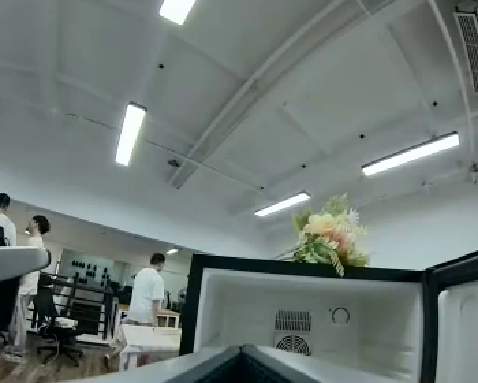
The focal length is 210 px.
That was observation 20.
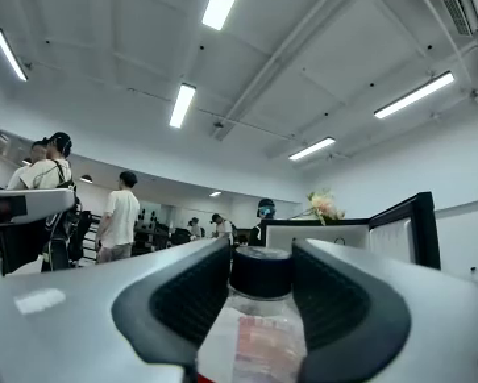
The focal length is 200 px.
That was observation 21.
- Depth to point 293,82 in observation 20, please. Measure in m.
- 2.32 meters
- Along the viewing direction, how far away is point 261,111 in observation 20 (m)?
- 2.73 meters
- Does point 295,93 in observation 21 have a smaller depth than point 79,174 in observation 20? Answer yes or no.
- yes
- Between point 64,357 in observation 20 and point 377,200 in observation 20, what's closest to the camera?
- point 64,357 in observation 20
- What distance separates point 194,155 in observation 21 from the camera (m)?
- 4.72 meters
